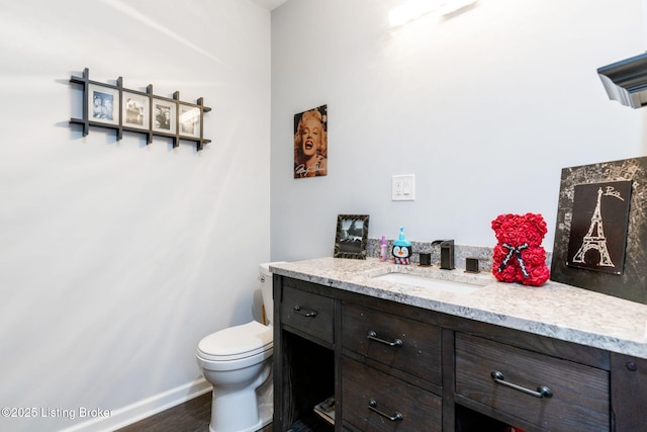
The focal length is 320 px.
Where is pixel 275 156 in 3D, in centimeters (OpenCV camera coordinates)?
(-35, -43, 237)

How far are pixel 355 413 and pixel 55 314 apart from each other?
1.46 metres

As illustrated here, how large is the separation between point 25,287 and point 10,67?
0.98m

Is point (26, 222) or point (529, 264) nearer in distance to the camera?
point (529, 264)

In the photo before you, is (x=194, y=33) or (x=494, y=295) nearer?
(x=494, y=295)

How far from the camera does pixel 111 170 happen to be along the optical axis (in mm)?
1700

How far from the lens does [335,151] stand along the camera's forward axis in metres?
1.95

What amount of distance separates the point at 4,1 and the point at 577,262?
247cm

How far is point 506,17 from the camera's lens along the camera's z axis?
4.31 ft

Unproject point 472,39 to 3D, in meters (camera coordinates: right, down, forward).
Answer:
(0.65, -0.76, 1.41)

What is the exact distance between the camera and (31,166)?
1.48 metres

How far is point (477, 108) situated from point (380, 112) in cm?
50

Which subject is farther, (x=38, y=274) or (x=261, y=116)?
(x=261, y=116)

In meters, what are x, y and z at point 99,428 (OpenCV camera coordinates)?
(-1.14, 1.08, 1.65)

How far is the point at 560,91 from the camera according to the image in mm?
1195

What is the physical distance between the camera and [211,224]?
2.10 meters

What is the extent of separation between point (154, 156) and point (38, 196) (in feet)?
1.83

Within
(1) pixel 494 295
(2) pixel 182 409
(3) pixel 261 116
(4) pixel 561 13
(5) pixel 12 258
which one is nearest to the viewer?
(1) pixel 494 295

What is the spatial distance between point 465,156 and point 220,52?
5.52 feet

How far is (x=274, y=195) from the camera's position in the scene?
93.7 inches

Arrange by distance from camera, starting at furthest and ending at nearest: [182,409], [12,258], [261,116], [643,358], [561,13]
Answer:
[261,116]
[182,409]
[12,258]
[561,13]
[643,358]

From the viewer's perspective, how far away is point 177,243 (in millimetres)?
1946

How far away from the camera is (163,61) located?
6.17ft
